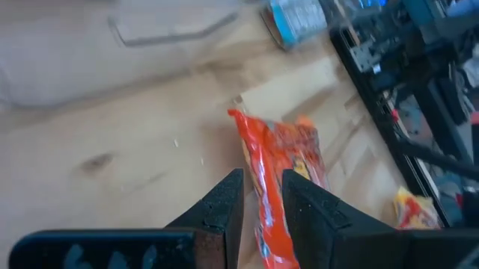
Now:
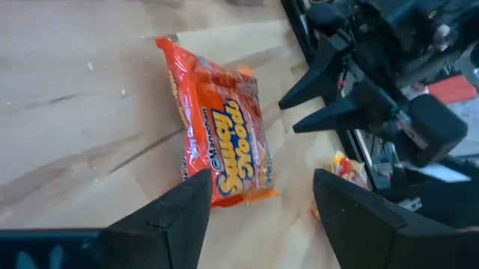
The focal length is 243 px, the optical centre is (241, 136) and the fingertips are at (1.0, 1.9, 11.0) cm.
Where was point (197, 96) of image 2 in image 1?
[270, 163]
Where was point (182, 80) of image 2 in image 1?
[255, 149]
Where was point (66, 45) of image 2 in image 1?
[156, 128]
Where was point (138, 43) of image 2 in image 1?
[210, 112]
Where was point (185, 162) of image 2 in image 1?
[262, 229]
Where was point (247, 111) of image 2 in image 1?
[312, 167]
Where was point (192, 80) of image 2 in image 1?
[264, 148]
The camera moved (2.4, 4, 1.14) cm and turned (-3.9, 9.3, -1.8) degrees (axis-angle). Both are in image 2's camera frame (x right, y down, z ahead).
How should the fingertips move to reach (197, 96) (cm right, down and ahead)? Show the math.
Same point in image 1: (270, 163)
Lens distortion: small
Corrected for the turn = (270, 163) rotated by (3.9, -9.3, 1.8) degrees = (230, 146)
Shift in y = 146 - 96 = 50 px
Pixels from centre = 146 - 136 = 10 px
Depth = (focal length * move down - pixels from centre * move ahead) / shift = (243 * 4 - 10 * 1.14) / 50 = (972 - 11.4) / 50 = 960.6 / 50 = 19.2 cm
Right of the camera = (x - centre x) * depth / focal length = (197 - 241) * 19.2 / 243 = -3.5 cm
Down from the camera = (y - centre y) * depth / focal length = (96 - 136) * 19.2 / 243 = -3.2 cm
From the fingertips = (right, down, depth) - fingertips = (-3.5, -3.2, 19.2) - (1.0, 1.9, 11.0) = (-4.5, -5.1, 8.2) cm
If I closed now, would that point be between the fingertips? no
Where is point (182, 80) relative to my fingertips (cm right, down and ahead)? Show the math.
Same point in image 1: (255, 149)
Lens distortion: small
Corrected for the turn = (255, 149) rotated by (3.9, -9.3, 1.8) degrees = (215, 132)
Shift in y = 132 - 80 = 52 px
Pixels from centre = 132 - 136 = -4 px
Depth = (focal length * move down - pixels from centre * move ahead) / shift = (243 * 4 - (-4) * 1.14) / 52 = (972 - (-4.56)) / 52 = 976.56 / 52 = 18.8 cm
Right of the camera = (x - centre x) * depth / focal length = (182 - 241) * 18.8 / 243 = -4.6 cm
Down from the camera = (y - centre y) * depth / focal length = (80 - 136) * 18.8 / 243 = -4.3 cm
From the fingertips = (right, down, depth) - fingertips = (-4.6, -4.3, 18.8) - (1.0, 1.9, 11.0) = (-5.6, -6.2, 7.8) cm
If I closed now, would that point be between the fingertips? no
